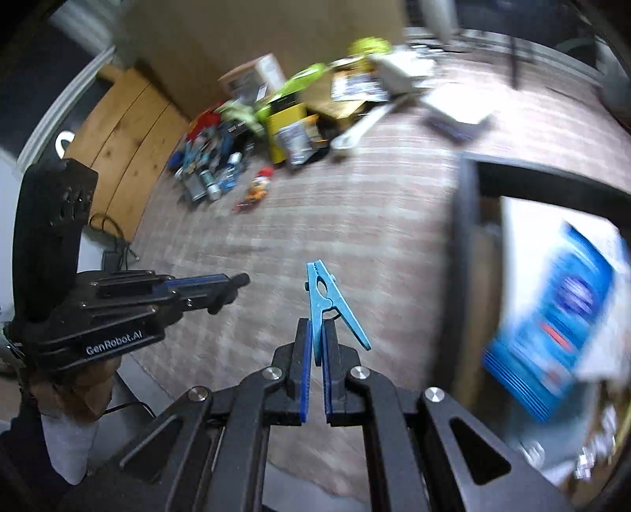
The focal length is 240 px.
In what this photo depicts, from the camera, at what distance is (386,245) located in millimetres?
211

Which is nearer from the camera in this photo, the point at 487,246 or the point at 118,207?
the point at 487,246

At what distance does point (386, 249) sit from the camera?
0.210m

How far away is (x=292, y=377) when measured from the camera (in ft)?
0.253

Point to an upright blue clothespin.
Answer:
(322, 299)

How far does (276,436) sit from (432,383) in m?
0.151

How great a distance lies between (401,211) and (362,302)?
92mm

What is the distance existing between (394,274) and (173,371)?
302 millimetres

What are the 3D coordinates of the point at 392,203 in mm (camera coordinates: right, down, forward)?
(73, -58, 221)

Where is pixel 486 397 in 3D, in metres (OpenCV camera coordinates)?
(0.132, 0.103, 0.133)

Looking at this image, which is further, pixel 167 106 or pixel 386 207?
pixel 167 106

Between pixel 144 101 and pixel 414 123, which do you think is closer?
pixel 414 123

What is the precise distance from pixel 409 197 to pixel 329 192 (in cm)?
8.4

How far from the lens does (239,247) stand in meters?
0.281

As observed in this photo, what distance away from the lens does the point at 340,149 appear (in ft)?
0.821

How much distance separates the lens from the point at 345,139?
253 mm

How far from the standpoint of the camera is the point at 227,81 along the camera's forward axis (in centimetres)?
33.3

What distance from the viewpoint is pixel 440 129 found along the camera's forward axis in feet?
0.731
